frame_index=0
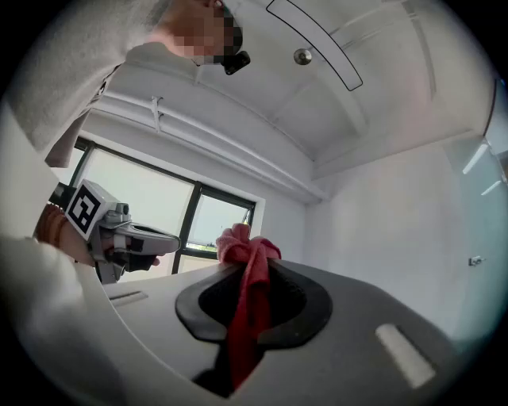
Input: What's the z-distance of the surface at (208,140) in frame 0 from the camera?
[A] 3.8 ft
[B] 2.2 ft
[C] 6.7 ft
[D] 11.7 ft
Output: [A]
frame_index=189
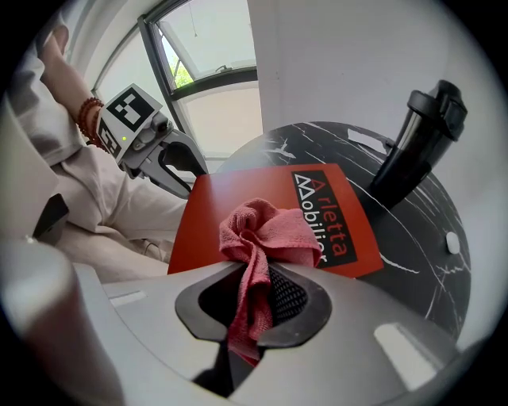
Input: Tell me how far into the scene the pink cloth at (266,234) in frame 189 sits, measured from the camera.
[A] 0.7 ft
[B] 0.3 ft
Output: [B]
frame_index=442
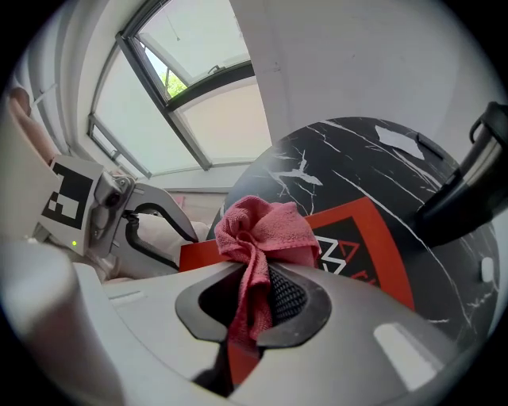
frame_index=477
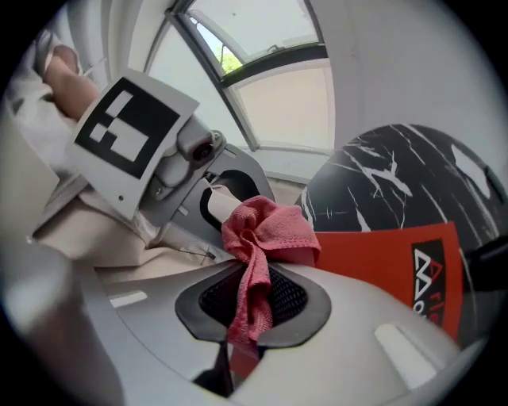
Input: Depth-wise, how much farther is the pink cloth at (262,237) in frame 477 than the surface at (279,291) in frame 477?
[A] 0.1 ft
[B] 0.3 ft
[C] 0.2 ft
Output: [A]
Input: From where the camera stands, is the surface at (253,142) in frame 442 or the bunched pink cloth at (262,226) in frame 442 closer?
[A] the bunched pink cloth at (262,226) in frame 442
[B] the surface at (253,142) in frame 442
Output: [A]
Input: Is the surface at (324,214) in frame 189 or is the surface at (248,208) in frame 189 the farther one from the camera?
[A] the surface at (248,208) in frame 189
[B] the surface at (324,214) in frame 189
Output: [B]
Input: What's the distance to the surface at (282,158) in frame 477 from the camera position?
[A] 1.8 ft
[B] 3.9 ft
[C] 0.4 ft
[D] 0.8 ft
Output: [B]
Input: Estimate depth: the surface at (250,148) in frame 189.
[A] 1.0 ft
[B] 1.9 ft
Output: [A]
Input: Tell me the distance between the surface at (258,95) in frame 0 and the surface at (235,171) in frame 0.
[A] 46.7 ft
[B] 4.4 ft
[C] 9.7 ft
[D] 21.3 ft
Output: [B]
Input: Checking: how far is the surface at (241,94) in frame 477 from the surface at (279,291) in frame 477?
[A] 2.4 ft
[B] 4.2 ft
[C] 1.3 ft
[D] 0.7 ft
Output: [B]
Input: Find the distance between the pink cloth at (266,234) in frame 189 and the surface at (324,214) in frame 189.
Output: 0.3 ft
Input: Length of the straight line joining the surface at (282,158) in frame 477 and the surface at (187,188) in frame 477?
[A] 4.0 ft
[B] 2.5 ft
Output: [A]
